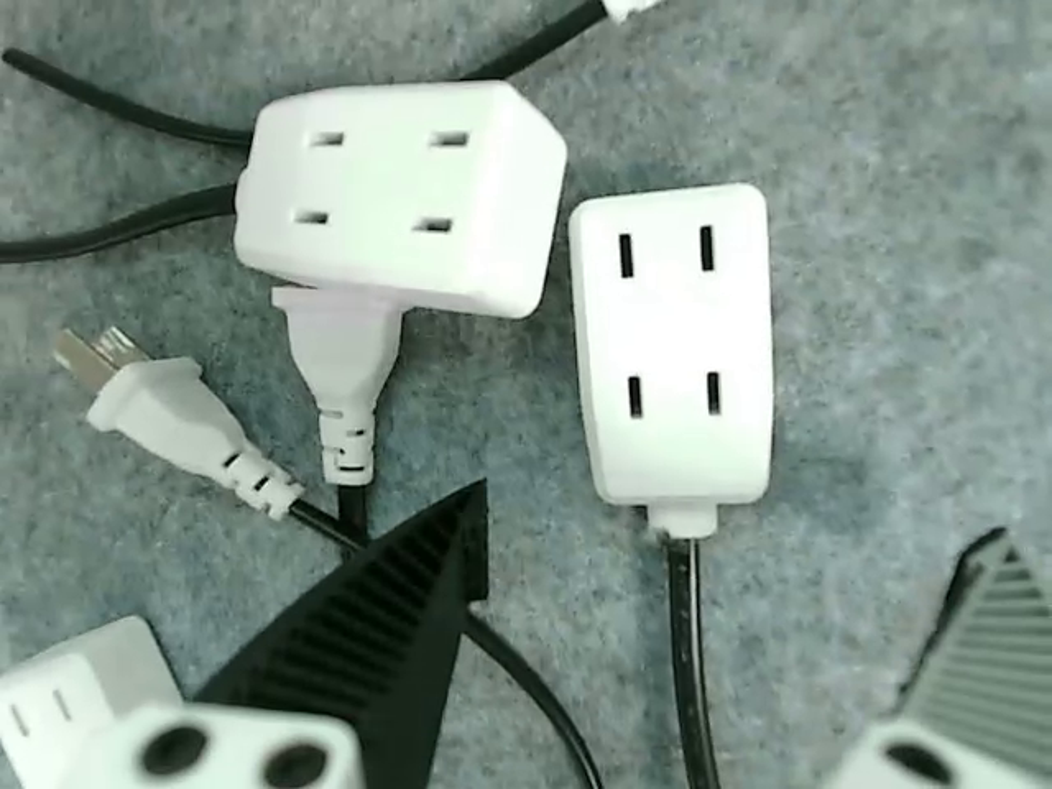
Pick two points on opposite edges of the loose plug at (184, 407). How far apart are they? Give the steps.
Real span ≈ 1.8 cm
Edge pixels: (159, 457), (202, 373)
Apparent span = √((202 - 159)² + (457 - 373)²) = 94 px
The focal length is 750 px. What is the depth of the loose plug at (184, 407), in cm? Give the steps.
Distance from the camera = focal length · real span / apparent span = 750 · 1.8 / 94 = 14.4 cm
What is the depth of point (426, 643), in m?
0.099
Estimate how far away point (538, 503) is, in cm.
13.0
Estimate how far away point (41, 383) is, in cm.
16.1
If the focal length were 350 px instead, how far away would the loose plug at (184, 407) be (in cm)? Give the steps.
Distance from the camera = focal length · real span / apparent span = 350 · 1.8 / 94 = 6.7 cm
